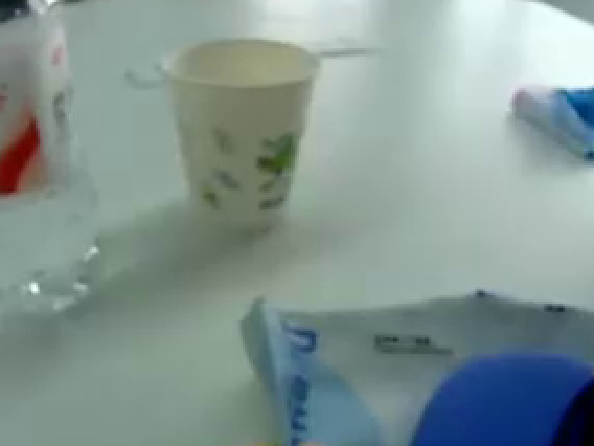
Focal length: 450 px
width of the paper cup: 5.7 cm
farther object (the plastic bag | the blue packet): The blue packet
